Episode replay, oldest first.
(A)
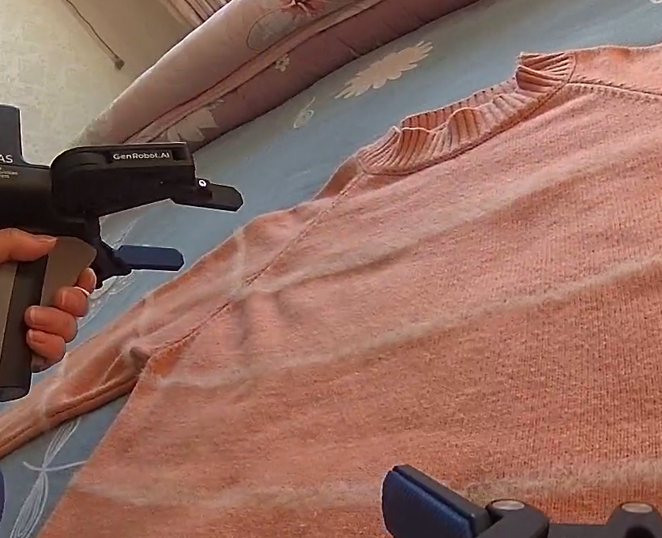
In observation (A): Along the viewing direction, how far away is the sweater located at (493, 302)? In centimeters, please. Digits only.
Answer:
25.2
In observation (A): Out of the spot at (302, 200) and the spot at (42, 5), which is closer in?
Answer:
spot at (302, 200)
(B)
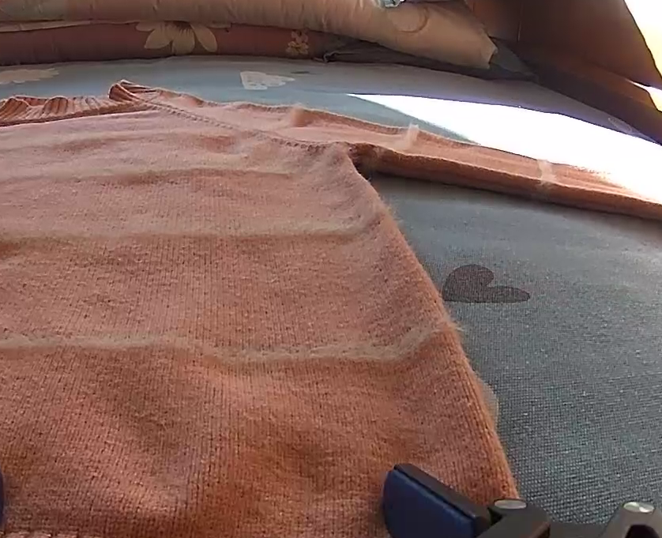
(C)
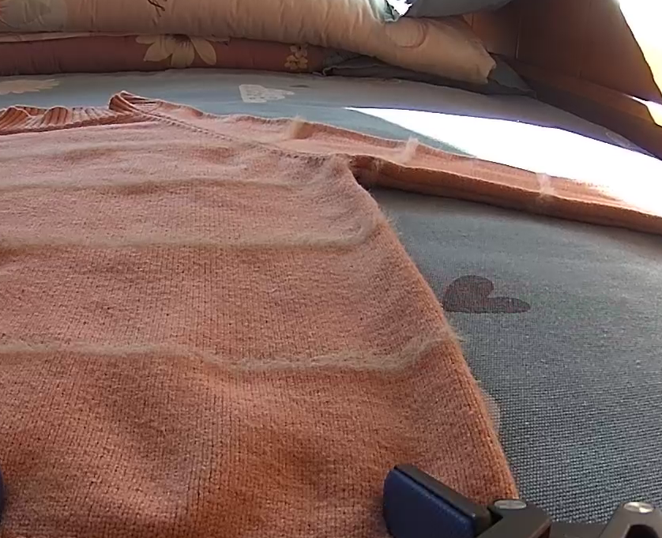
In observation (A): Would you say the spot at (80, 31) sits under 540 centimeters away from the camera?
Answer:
yes
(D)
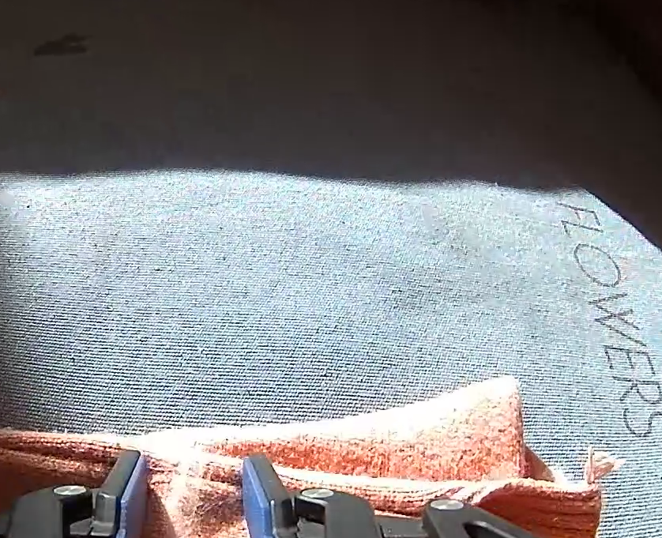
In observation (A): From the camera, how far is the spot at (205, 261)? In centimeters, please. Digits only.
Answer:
53.0
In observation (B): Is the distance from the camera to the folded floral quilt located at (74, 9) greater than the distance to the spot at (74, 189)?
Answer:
yes
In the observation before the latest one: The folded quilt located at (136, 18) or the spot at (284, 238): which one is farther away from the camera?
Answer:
folded quilt located at (136, 18)
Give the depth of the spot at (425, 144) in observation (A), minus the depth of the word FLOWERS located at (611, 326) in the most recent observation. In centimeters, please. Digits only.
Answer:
17.9
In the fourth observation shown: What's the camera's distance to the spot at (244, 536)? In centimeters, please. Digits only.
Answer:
13.0
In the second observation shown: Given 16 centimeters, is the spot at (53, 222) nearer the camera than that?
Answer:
no
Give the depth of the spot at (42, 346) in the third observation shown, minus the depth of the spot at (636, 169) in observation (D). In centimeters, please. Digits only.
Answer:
-16.2
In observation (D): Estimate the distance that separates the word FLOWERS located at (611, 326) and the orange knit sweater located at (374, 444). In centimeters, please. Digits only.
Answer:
14.1
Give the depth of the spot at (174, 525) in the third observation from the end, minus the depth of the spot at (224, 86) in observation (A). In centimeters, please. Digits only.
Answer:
-94.4
